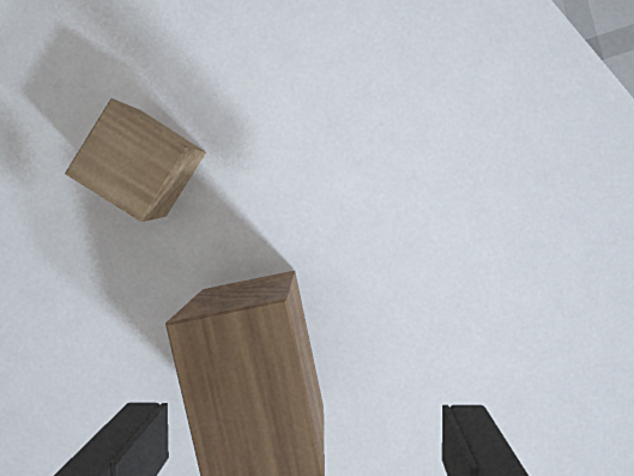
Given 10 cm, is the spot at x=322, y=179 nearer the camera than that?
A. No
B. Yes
A. No

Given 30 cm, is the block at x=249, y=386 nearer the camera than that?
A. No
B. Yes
B. Yes

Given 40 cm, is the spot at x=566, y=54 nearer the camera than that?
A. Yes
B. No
A. Yes

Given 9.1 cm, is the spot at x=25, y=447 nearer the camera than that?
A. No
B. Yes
A. No

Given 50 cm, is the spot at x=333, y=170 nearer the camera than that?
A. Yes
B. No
A. Yes

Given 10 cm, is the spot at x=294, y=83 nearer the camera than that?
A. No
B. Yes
A. No

